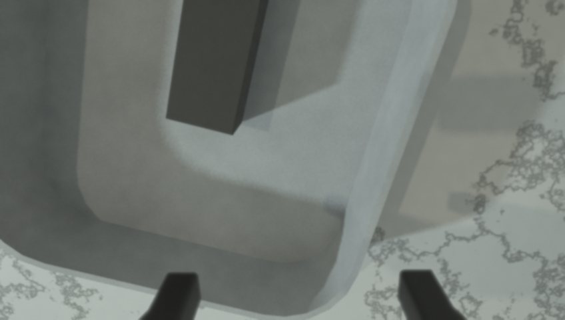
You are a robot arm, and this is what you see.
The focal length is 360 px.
The range from the camera to the spot at pixel (x=402, y=104) is 145 millimeters.
The range from the camera to the tray near (x=197, y=188) is 195 millimeters.
The range from the camera to the block near (x=214, y=62) is 147 millimeters.
